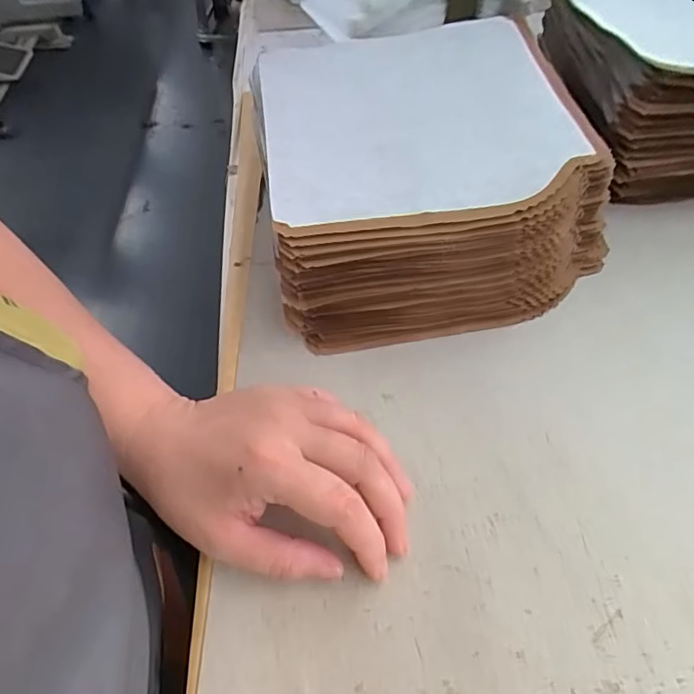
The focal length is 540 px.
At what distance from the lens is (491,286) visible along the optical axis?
348 mm

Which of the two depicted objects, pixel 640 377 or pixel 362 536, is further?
pixel 640 377

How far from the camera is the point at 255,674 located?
24.0 centimetres

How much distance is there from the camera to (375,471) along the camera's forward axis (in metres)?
0.261

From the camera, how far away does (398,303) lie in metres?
0.342

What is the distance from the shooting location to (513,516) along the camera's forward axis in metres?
0.282

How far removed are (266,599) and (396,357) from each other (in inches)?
6.36

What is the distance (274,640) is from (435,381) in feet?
0.554

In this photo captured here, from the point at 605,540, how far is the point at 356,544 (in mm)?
128

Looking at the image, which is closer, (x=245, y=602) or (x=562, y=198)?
(x=245, y=602)

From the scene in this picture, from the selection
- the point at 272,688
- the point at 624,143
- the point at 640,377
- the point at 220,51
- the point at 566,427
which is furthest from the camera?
the point at 220,51

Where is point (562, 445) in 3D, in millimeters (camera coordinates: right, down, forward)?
(122, 56, 307)

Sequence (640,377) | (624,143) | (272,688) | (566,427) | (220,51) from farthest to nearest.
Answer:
(220,51)
(624,143)
(640,377)
(566,427)
(272,688)

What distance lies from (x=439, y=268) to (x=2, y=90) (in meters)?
2.232

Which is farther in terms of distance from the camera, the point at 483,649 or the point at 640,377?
the point at 640,377

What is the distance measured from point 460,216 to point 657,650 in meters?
0.240

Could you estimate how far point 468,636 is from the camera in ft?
0.817

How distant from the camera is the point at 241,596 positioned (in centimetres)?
26.1

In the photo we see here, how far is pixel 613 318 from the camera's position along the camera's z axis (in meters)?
0.380

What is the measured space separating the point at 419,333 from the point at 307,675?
20.3 cm

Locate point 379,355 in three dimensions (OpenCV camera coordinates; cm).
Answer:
(2.1, 0.5, 35.1)

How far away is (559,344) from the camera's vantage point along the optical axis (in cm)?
35.5

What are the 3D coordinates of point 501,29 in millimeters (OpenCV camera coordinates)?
(126, -260, 442)
